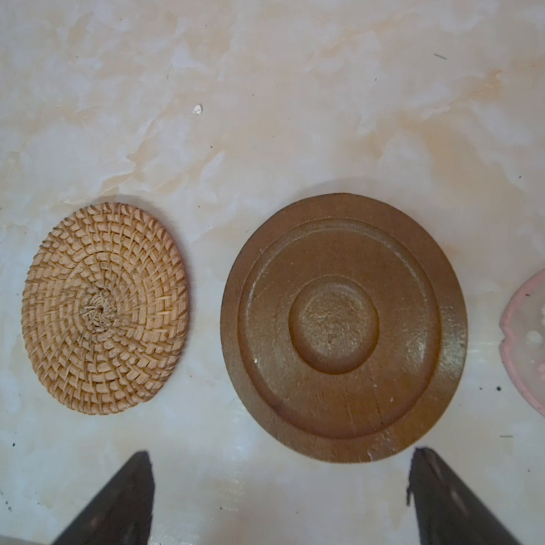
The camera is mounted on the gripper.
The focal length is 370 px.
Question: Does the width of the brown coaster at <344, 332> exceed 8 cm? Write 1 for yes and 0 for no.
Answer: 1

